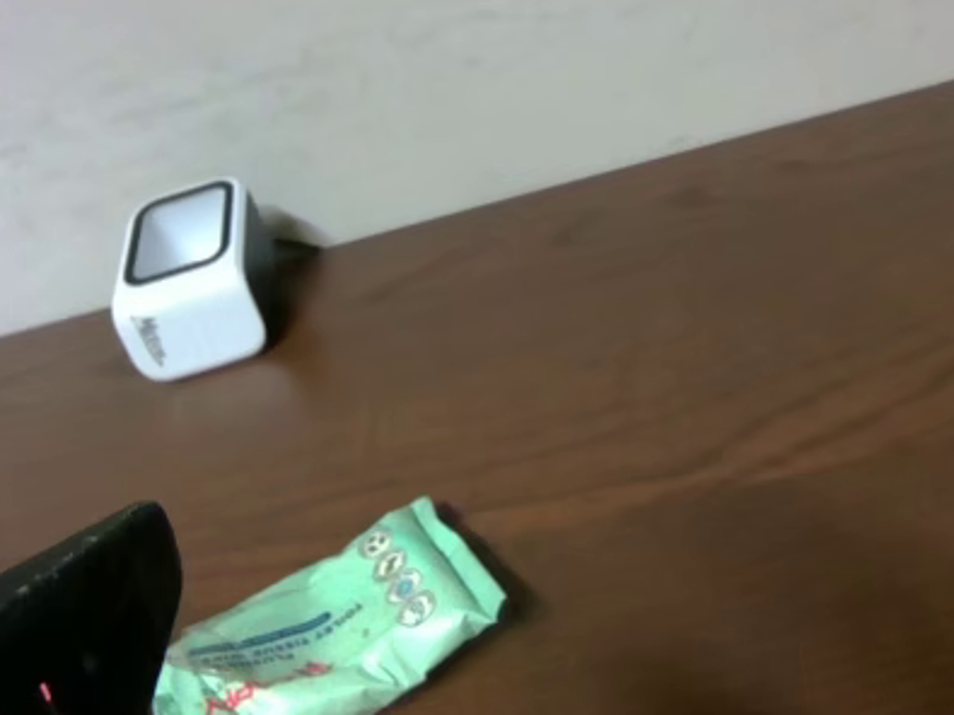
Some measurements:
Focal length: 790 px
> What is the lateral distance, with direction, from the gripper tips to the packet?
Left by 8.0 cm
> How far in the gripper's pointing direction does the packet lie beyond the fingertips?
12.1 cm
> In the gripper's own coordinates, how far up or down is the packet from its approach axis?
Down by 15.2 cm
